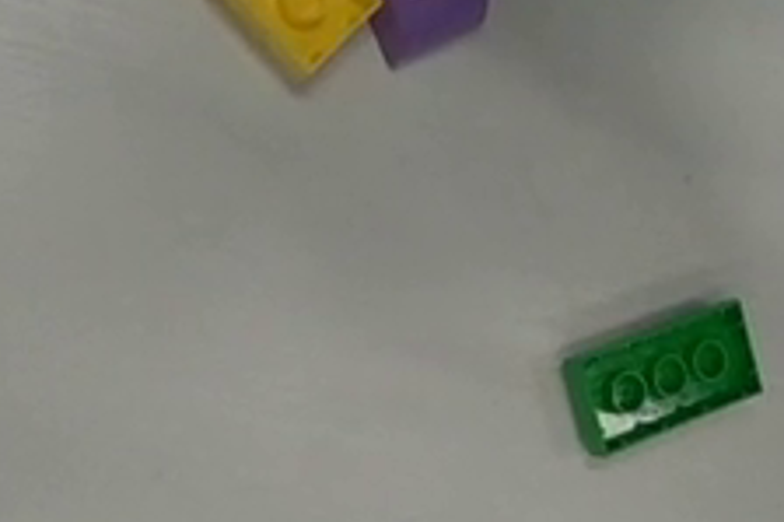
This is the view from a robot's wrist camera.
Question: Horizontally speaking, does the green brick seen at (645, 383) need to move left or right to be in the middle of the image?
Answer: left

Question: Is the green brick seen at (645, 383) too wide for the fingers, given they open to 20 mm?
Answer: yes

